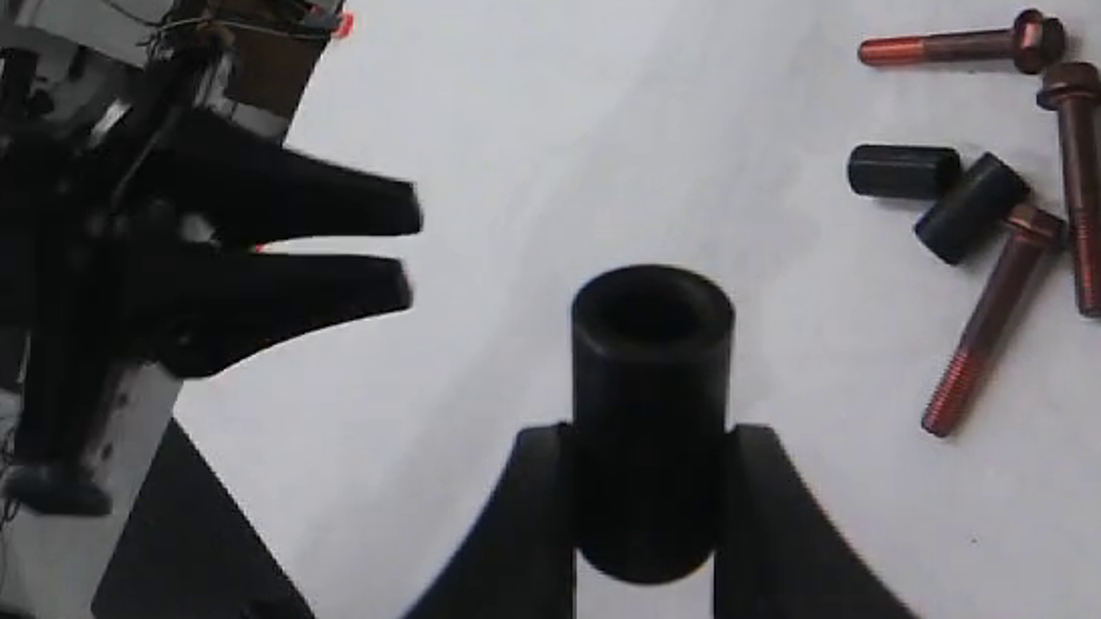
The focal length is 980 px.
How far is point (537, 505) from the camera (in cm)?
9.5
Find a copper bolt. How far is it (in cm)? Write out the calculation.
Location: (1037, 230)
Opposite edges: (932, 434), (1044, 210)
Apparent size = sqrt((1044 - 932)**2 + (434 - 210)**2) = 250 px
Real size ~ 7.3 cm
Distance = focal length * real size / apparent size = 980 * 7.3 / 250 = 28.6 cm
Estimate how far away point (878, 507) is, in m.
0.30
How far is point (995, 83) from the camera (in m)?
0.32
